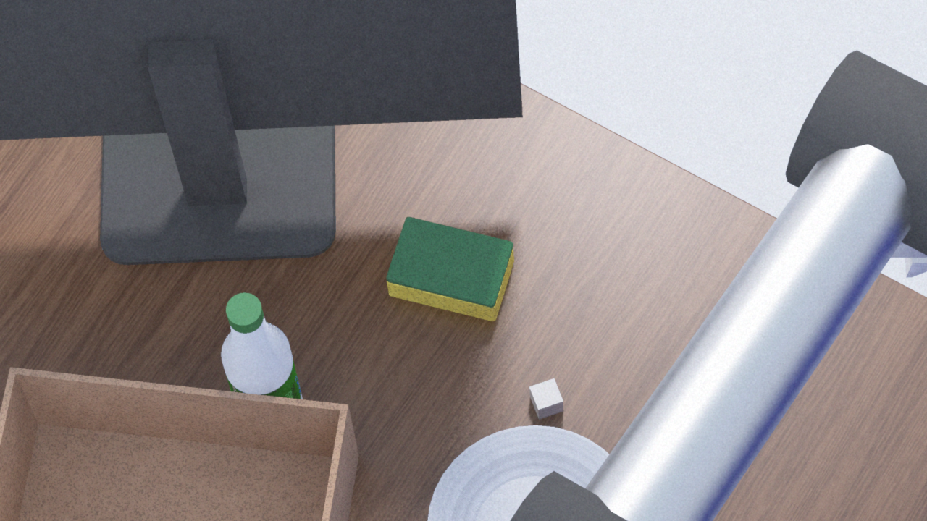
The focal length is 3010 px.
Q1. How much distance separates the camera from the monitor at (241, 105)? A rough figure will do.
A1. approx. 2.7 m

Q2. camera to the sponge at (450, 268) distance pls
A rough figure will do.
A2. approx. 2.7 m

Q3. Give the depth of the block at (546, 399) relative to the camera. A rough figure will do.
A3. approx. 2.7 m

Q4. Say the depth of the surface at (232, 122). A rough figure will do.
A4. approx. 2.7 m

Q5. Range to the bottle at (257, 352)? A rough figure will do.
A5. approx. 2.6 m

Q6. Estimate the camera's range to the surface at (804, 468). A rough figure will do.
A6. approx. 2.7 m

